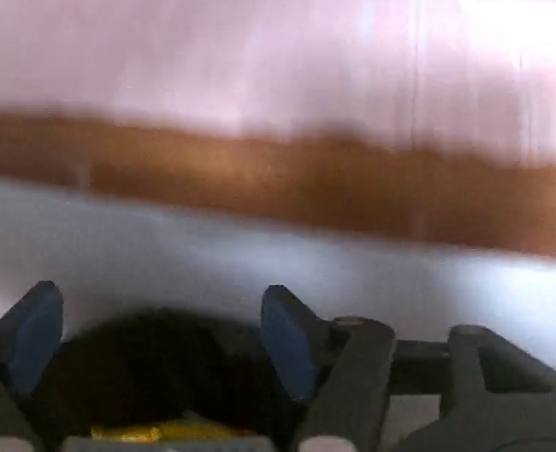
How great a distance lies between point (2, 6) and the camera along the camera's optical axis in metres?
0.236

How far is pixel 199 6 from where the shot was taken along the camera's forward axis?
21.8cm

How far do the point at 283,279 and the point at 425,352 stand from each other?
247mm

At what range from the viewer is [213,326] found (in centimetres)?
41.2

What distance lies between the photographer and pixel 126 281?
39.6 cm

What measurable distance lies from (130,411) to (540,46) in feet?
1.368

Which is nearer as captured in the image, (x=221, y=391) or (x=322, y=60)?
(x=322, y=60)

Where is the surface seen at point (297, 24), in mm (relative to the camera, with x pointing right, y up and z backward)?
(10, 78, -206)

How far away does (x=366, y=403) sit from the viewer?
72 millimetres

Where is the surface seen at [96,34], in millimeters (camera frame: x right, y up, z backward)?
(-76, 82, -216)

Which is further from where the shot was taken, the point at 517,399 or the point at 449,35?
the point at 449,35

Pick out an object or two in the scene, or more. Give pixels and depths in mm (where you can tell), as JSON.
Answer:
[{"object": "black trash bin", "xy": [152, 368], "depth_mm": 436}, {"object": "crumpled yellow wrapper", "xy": [166, 430]}]

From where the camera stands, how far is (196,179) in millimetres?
194

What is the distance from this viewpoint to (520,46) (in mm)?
191

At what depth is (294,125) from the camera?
182 mm

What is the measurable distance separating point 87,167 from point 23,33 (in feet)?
0.265

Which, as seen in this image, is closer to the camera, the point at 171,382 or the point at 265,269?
the point at 265,269

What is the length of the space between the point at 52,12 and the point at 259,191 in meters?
0.136
